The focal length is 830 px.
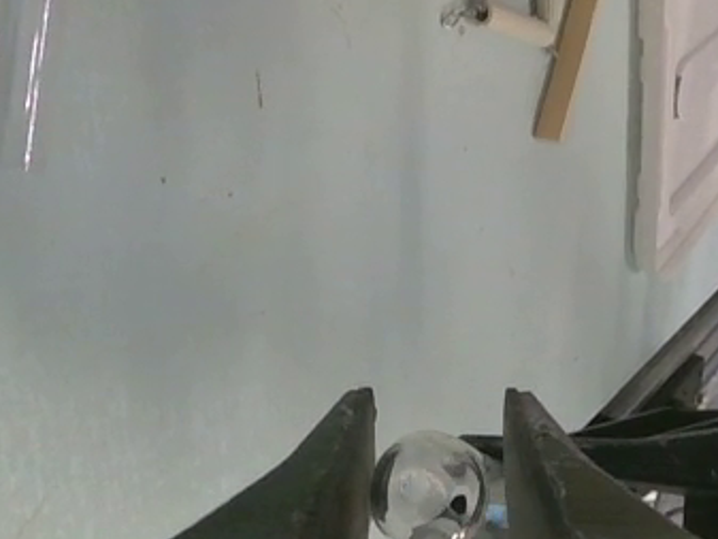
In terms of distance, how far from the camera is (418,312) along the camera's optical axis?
0.328 metres

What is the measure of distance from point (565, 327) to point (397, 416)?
0.157 m

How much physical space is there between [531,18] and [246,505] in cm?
29.4

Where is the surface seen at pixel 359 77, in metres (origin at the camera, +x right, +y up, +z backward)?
(0.000, 0.062, -0.267)

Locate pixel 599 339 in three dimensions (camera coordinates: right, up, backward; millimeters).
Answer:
(148, -43, -501)

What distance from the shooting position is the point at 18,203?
7.40 inches

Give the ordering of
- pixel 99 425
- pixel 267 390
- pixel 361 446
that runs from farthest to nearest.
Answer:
1. pixel 267 390
2. pixel 99 425
3. pixel 361 446

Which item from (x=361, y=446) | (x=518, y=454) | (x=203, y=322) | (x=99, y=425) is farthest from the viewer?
(x=203, y=322)

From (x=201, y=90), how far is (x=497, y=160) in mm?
166

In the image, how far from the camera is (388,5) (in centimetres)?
27.0

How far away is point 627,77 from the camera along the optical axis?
44.4 centimetres

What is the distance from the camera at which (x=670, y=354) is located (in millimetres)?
623

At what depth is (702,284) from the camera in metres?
0.667

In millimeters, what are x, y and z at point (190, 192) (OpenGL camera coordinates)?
(-44, 20, -225)

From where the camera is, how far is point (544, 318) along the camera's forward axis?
0.425 metres

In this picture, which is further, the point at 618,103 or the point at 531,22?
the point at 618,103

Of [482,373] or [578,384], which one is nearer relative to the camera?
[482,373]

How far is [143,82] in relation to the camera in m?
0.205

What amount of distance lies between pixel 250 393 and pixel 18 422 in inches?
2.98

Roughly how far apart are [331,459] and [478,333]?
0.852 ft

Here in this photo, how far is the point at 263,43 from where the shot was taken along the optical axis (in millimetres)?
232

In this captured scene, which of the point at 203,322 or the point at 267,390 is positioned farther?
the point at 267,390

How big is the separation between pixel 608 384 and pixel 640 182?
0.448 ft
